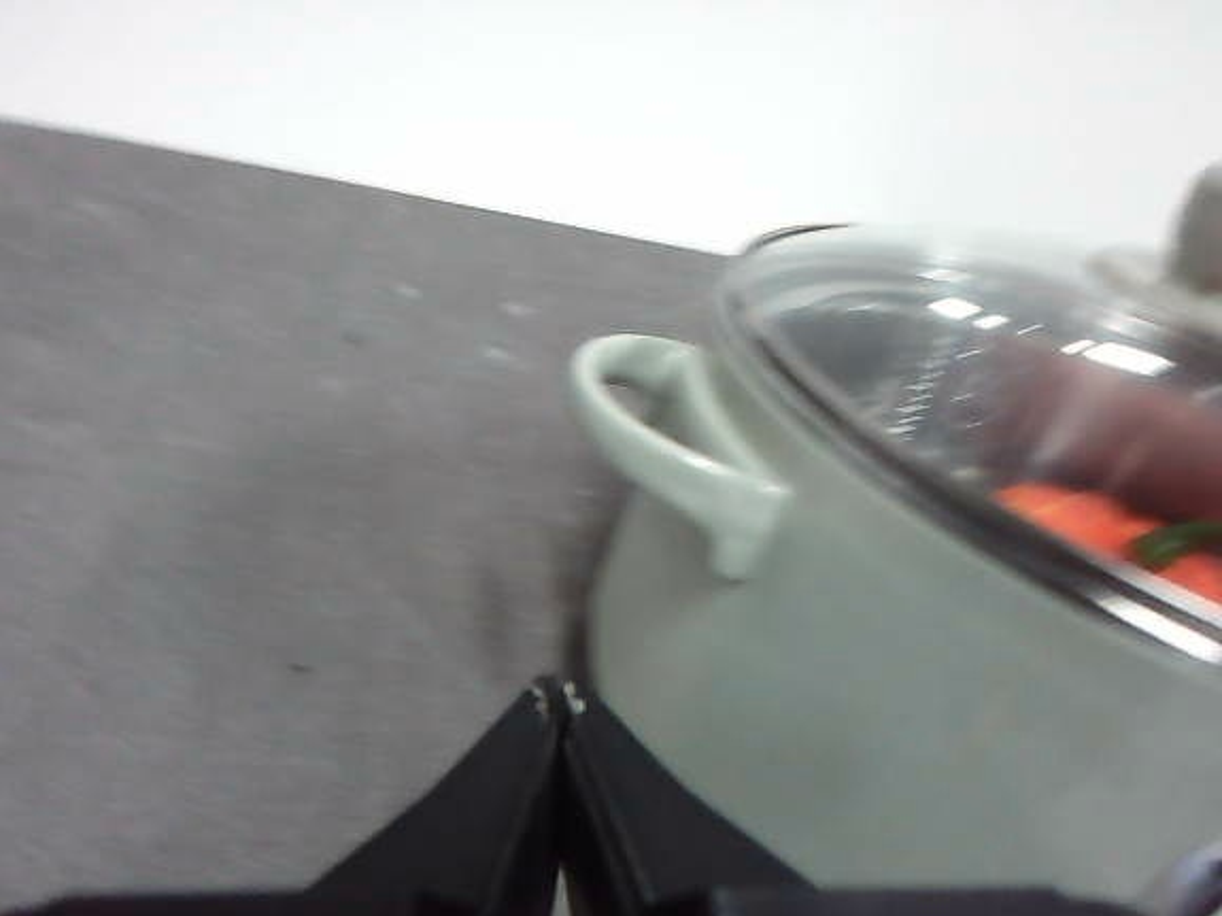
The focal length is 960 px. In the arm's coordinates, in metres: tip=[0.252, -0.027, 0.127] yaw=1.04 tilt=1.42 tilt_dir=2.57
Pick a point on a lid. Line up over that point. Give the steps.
Lid: at (1106, 402)
Where the gripper would land: below the image
Offset right in the image: about 0.179 m
Offset up in the image: about 0.186 m
Image right, in the arm's axes = (cos(yaw), sin(yaw)) = (cos(1.04), sin(1.04)) = (0.506, 0.862)
Image up, in the arm's axes = (-sin(yaw), cos(yaw)) = (-0.862, 0.506)
Move = offset right * image right + offset up * image up = 0.179 * (0.506, 0.862) + 0.186 * (-0.862, 0.506) = (-0.070, 0.248) m
Target = tip + move = (0.252, -0.027) + (-0.070, 0.248) = (0.182, 0.221) m
Distance to move = sqrt((-0.070)^2 + 0.248^2) = 0.258 m
Lined up before the move (within 0.02 m)? 0.258 >= 0.02, so no
